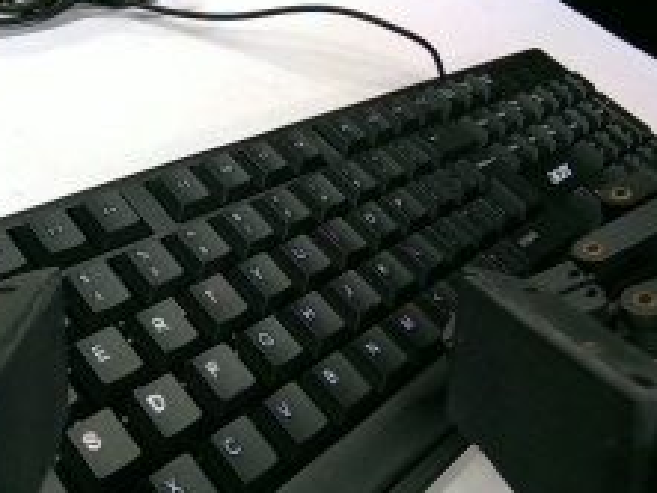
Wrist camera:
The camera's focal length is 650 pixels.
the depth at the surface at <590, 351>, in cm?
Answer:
about 8.3cm
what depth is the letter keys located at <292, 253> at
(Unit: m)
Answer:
about 0.207m
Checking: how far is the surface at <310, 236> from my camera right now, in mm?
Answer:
about 218mm
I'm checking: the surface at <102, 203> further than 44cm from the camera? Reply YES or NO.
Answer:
NO
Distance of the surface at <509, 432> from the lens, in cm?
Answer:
about 9.4cm
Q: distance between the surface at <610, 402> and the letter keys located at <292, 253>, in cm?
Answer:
about 13.8cm
